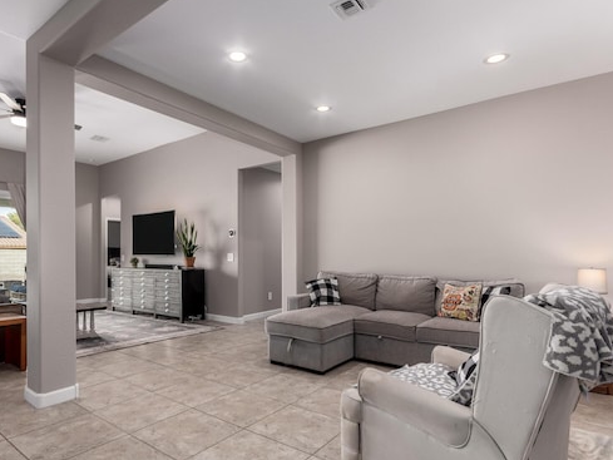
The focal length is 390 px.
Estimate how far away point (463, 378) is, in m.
1.596
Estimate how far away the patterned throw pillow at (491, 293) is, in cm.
377.9
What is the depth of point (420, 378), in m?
2.096
